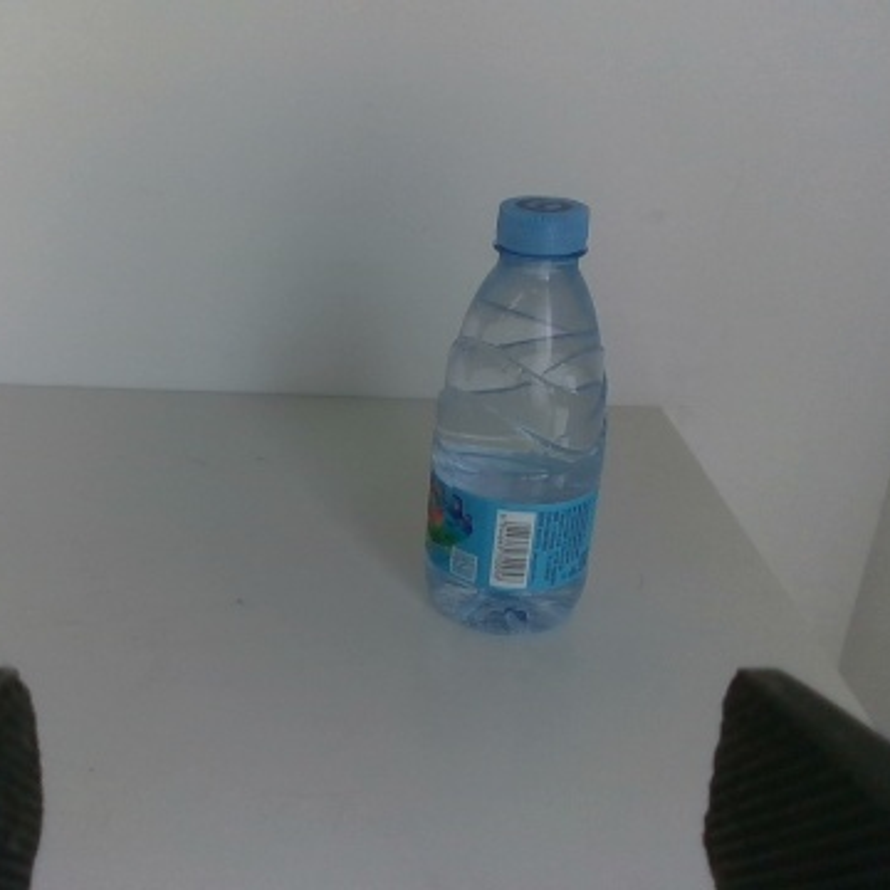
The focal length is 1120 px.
With respect to the blue cap at column 540, row 231, does the bottle appear down or up in the frame? Answer: down
Determine whether the bottle must be displaced right or left in the image frame to align with the gripper. Answer: left
If the gripper wants to steer clear of the blue cap at column 540, row 231, which way should it move laterally? Answer: left
